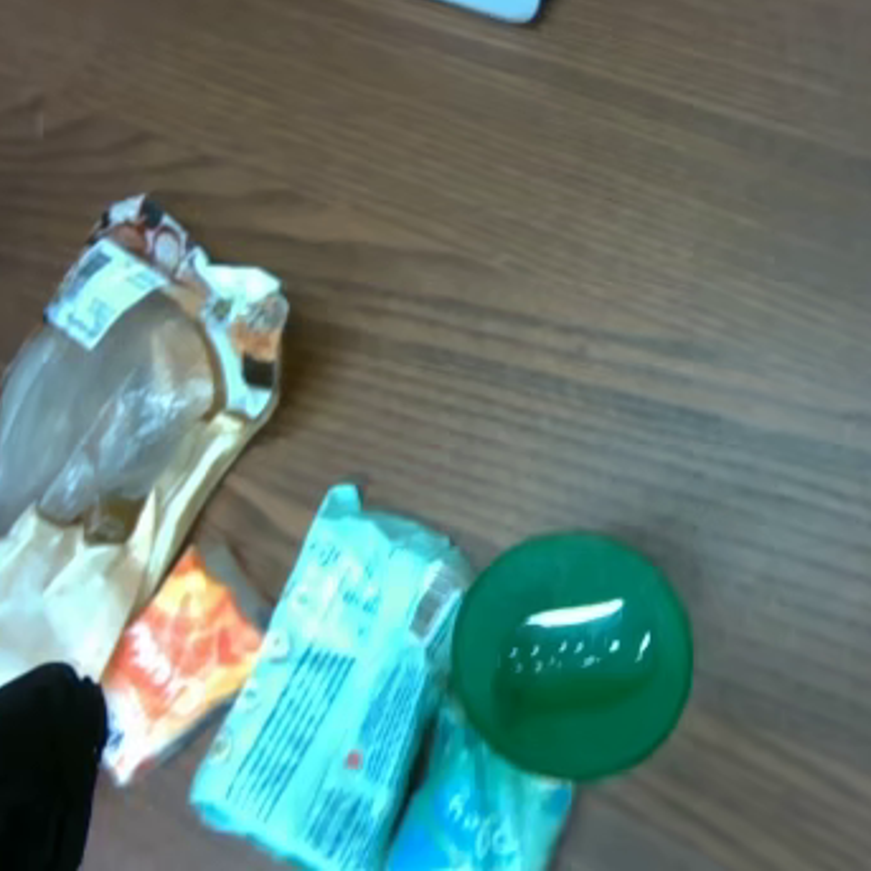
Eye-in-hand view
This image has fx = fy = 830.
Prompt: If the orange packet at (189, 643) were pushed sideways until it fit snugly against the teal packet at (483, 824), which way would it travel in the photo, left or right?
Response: right

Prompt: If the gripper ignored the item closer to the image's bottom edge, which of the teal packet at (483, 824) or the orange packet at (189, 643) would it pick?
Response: the orange packet

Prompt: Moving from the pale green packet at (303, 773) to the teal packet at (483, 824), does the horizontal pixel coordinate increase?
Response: yes

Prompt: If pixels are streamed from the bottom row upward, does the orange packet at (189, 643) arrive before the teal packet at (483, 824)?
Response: no

